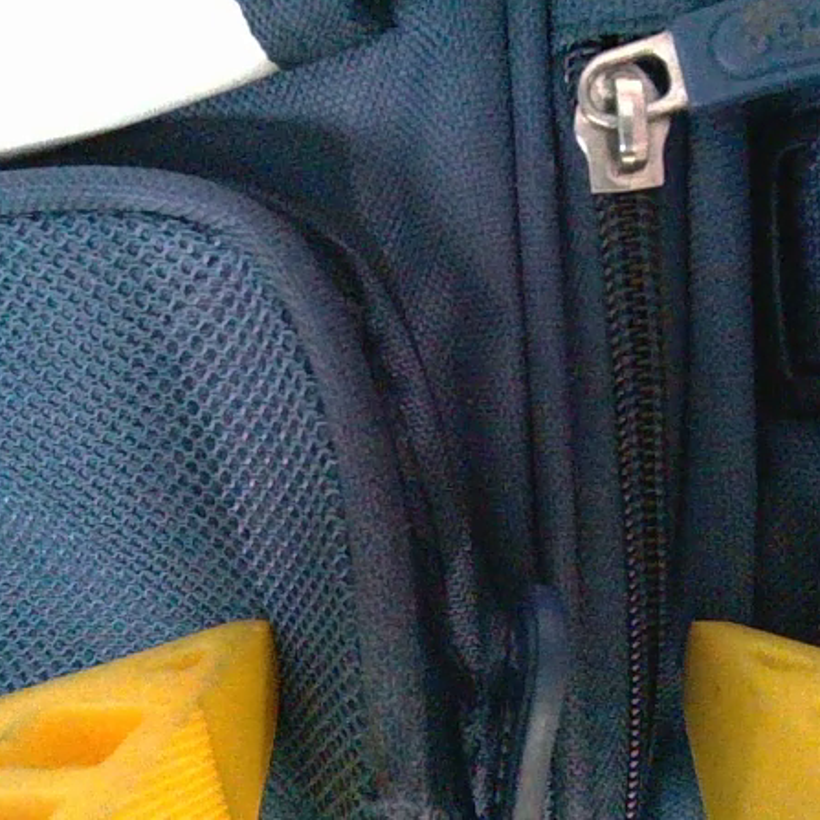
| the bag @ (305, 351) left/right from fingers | Left 0.8 in. |
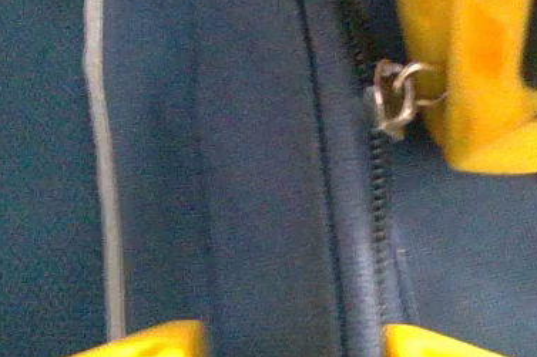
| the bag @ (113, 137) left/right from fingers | Left 1.5 in. |
